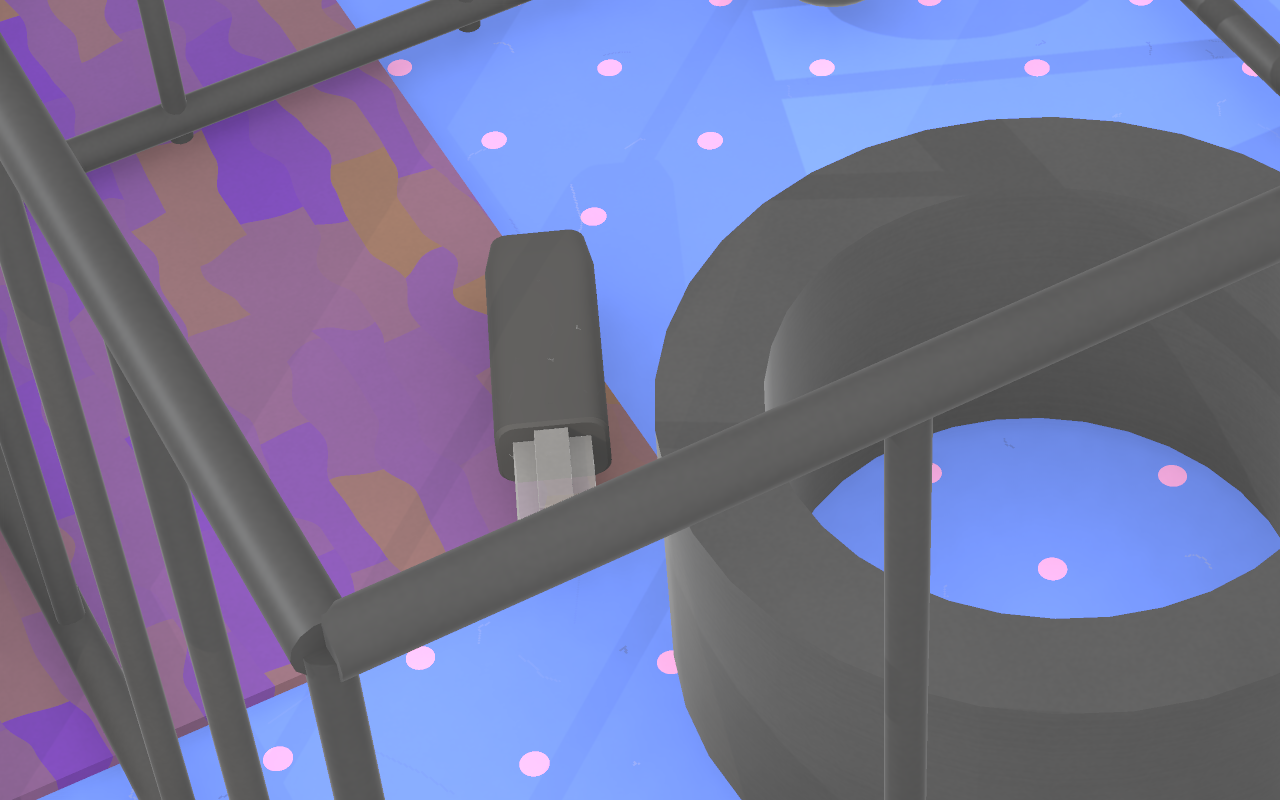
The camera is separated from the plug located at column 546, row 367 by 45.7 cm.
The point at column 742, row 630 has a depth from the camera of 38.8 cm.
The distance from the plug located at column 546, row 367 to the point at column 838, row 597 is 9.1 cm.
In camera coordinates, the point at column 838, row 597 has a depth of 38.0 cm.
